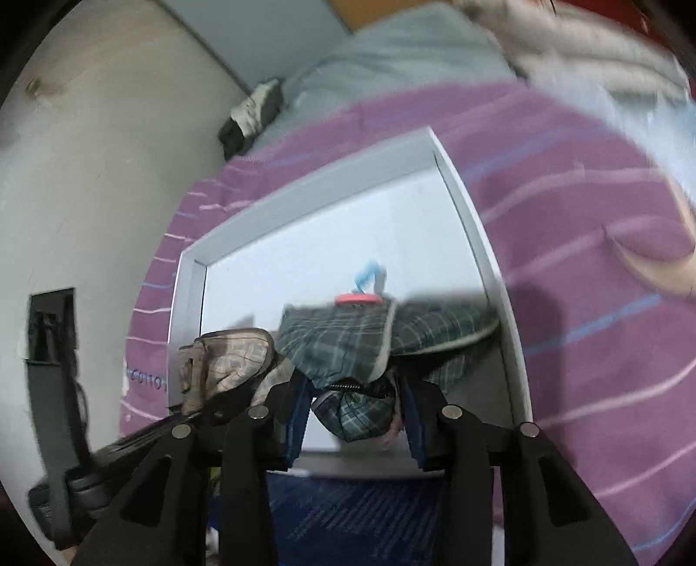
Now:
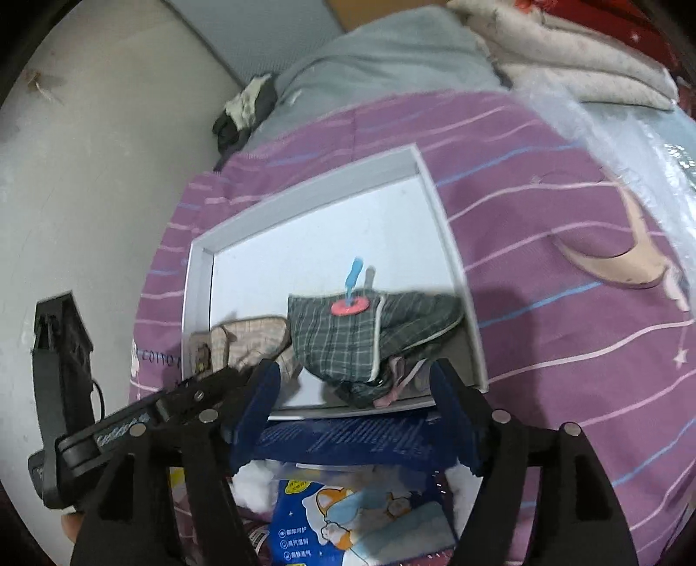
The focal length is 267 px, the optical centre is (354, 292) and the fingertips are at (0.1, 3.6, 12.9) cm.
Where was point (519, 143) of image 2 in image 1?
[550, 128]
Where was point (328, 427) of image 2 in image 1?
[319, 497]
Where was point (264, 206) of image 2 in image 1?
[260, 208]
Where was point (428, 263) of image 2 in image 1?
[452, 271]
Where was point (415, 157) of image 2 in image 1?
[432, 145]
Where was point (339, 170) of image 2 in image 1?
[345, 162]
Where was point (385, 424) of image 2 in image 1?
[393, 502]
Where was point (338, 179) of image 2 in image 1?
[343, 174]
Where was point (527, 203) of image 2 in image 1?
[571, 194]
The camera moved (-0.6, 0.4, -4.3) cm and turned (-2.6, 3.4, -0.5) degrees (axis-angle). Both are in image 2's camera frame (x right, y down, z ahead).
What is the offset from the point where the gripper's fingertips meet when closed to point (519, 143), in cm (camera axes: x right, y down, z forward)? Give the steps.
In image 1: (550, 128)
Lens distortion: too large to triangulate
Depth by eye ~ 17.2 cm
Right of the camera ~ 14.3 cm
Down from the camera ~ -12.8 cm
From the fingertips = (right, down, depth) - fingertips = (14.3, -12.8, 17.2) - (0.1, 3.6, 12.9) = (14.2, -16.4, 4.3) cm
Would closing now pinch that exact spot? no
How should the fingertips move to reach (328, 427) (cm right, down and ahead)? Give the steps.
In image 1: (319, 497)
Lens distortion: too large to triangulate
Depth by eye ~ 13.9 cm
Right of the camera ~ -1.5 cm
Down from the camera ~ 7.8 cm
From the fingertips = (right, down, depth) - fingertips = (-1.5, 7.8, 13.9) - (0.1, 3.6, 12.9) = (-1.6, 4.2, 1.0) cm
Would closing now pinch that exact spot? no
